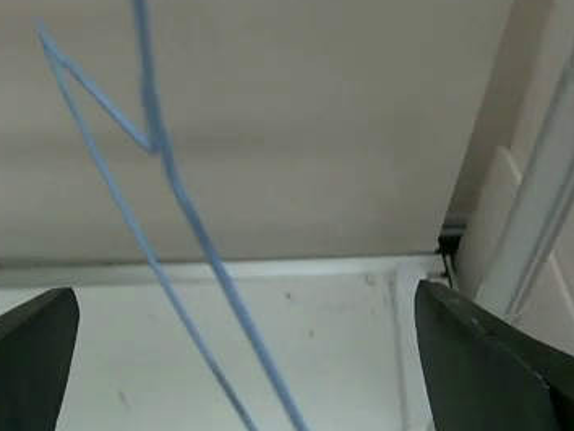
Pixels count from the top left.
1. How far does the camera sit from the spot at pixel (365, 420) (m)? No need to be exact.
0.54 m
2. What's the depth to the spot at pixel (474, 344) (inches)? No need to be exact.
4 in
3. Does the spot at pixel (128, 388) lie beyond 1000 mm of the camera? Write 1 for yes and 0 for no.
0
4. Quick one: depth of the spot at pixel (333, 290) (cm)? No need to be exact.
62 cm
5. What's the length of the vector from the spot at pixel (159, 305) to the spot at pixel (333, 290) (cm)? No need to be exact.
17 cm
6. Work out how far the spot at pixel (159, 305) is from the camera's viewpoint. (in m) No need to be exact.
0.60 m
